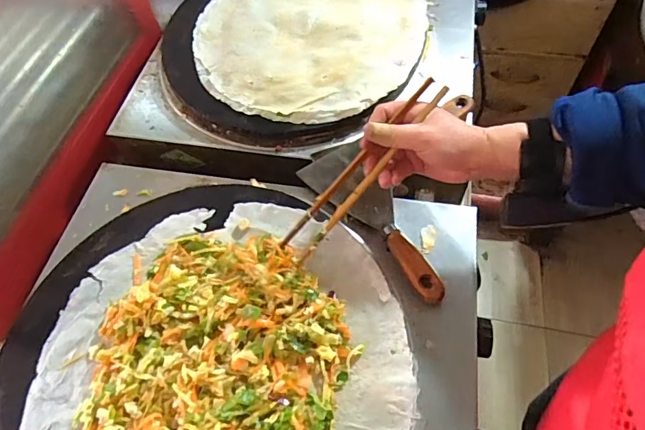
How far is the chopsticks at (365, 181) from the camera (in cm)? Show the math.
Opposite edges: (447, 87), (298, 260)
Physical span ≈ 22.9 cm
Span in the image = √((447 − 298)² + (260 − 87)²) = 228 px
Focal length ≈ 460 px
Depth = focal length × physical span / span in the image = 460 × 22.9 / 228 = 46.2 cm
